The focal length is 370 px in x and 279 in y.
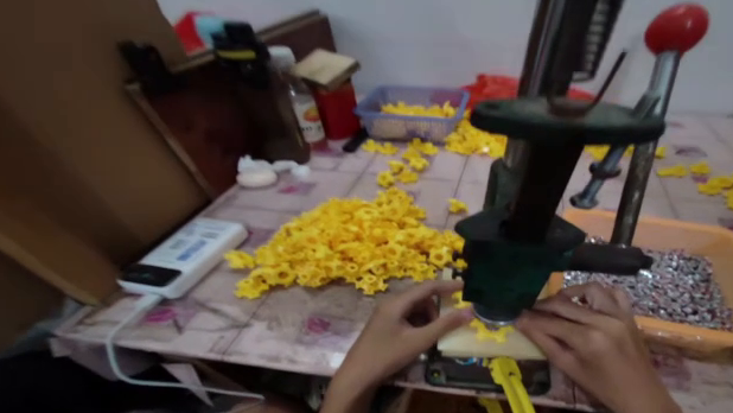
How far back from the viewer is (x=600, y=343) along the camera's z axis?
0.726 ft

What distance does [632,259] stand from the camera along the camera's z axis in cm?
22.4

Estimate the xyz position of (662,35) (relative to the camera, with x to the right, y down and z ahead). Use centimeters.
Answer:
(18.5, -14.2, 23.3)

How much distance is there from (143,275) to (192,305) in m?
0.07

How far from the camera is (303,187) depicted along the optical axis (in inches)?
26.52

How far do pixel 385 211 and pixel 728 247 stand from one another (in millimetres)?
415

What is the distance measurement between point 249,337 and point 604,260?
1.167ft

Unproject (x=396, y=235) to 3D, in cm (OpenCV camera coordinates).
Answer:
(3.7, 4.8, 45.9)

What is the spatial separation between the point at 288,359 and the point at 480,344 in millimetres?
191

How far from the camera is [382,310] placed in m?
0.32

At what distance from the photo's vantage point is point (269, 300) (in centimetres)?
43.8

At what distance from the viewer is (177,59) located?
23.49 inches

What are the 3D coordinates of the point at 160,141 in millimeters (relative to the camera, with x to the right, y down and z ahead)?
(-249, -99, 562)

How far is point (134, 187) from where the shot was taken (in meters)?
0.51

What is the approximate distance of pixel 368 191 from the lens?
25.22 inches

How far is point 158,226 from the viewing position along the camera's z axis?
555 mm
